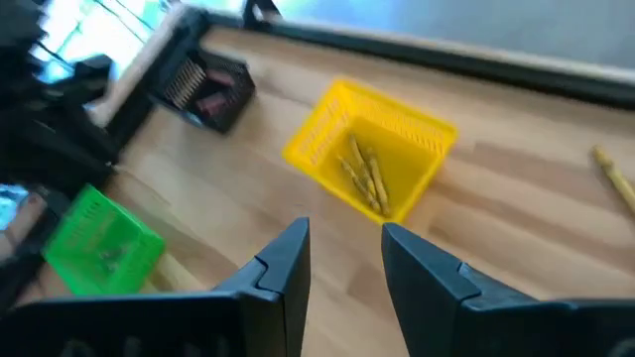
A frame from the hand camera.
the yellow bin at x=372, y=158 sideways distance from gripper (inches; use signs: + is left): -1.8
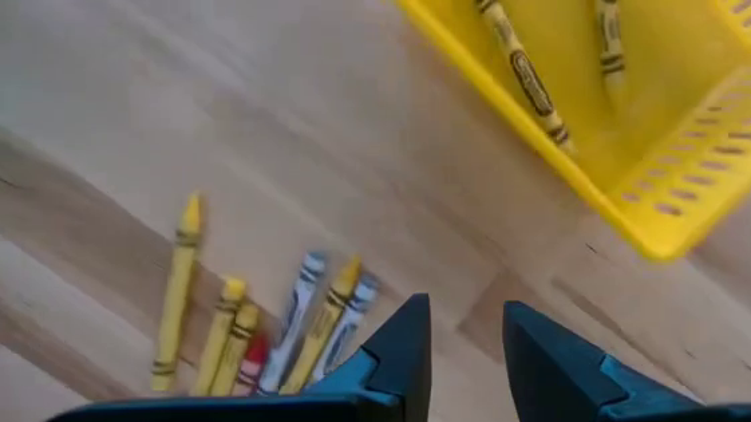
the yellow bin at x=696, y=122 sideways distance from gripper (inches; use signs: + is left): -3.8
